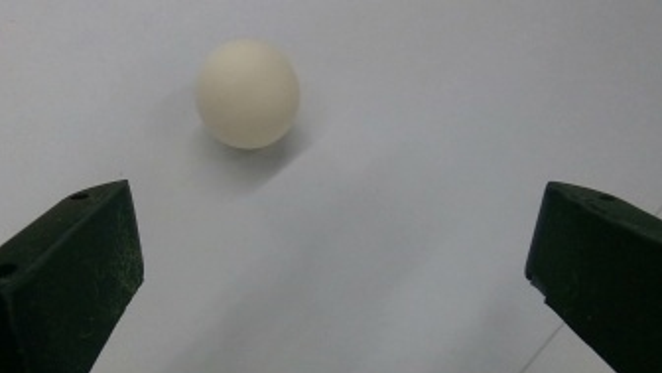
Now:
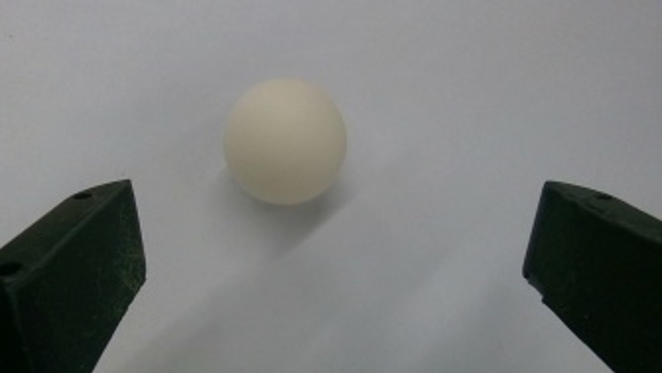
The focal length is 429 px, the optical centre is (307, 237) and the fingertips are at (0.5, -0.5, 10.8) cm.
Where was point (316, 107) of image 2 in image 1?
[270, 60]
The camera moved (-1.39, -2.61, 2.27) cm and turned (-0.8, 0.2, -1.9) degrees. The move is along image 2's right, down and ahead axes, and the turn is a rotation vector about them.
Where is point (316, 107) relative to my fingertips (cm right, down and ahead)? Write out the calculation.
Same point in image 1: (270, 60)
Lens distortion: small
Corrected for the turn = (270, 60) rotated by (0.8, -0.2, 1.9) degrees = (274, 52)
Disparity in y = 52 - 107 = -55 px
Pixels from centre = 52 - 237 = -185 px
Depth = (focal length * move down - pixels from centre * move ahead) / disparity = (429 * (-2.61) - (-185) * 2.27) / (-55) = (-1119.69 - (-419.95)) / (-55) = -699.74 / (-55) = 12.7 cm
Right of the camera = (x - centre x) * depth / focal length = (316 - 307) * 12.7 / 429 = 0.3 cm
Down from the camera = (y - centre y) * depth / focal length = (107 - 237) * 12.7 / 429 = -3.8 cm
From the fingertips = (right, down, depth) - fingertips = (0.3, -3.8, 12.7) - (0.5, -0.5, 10.8) = (-0.2, -3.3, 1.9) cm
If I closed now, would that point be between the fingertips? no
